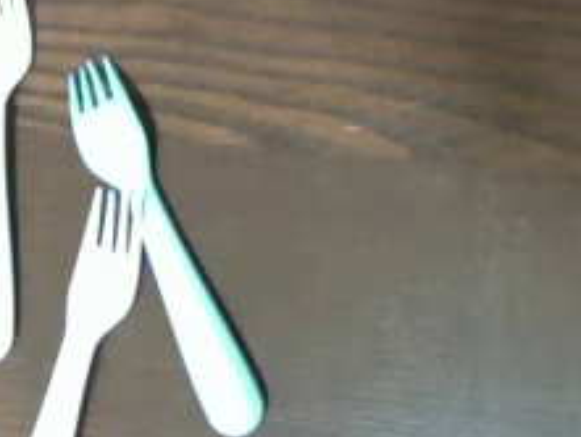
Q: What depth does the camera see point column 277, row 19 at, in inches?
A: approximately 13.7 in
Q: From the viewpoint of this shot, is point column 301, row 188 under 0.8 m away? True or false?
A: true
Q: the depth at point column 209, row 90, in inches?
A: approximately 13.9 in
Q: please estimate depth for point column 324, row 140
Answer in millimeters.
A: approximately 337 mm
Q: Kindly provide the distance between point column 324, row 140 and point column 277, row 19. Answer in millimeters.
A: approximately 53 mm
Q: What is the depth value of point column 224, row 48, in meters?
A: approximately 0.354 m
